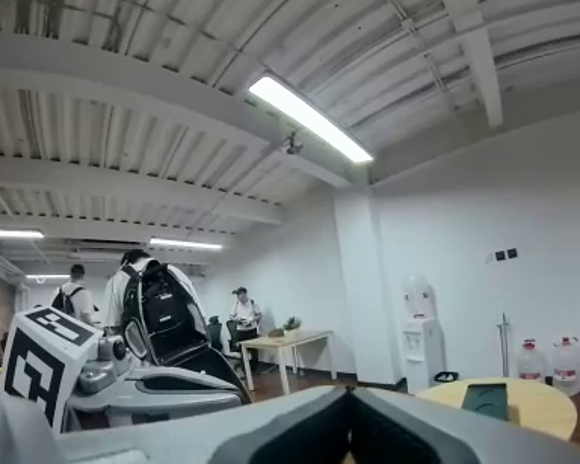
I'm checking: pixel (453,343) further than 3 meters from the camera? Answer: no
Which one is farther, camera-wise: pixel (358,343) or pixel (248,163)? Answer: pixel (248,163)
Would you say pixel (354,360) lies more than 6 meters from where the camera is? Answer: no
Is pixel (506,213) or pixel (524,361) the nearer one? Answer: pixel (524,361)
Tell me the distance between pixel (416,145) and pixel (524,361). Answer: 2.55 meters
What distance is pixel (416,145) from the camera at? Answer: 2.36 meters
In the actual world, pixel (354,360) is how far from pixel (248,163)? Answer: 2.86 meters
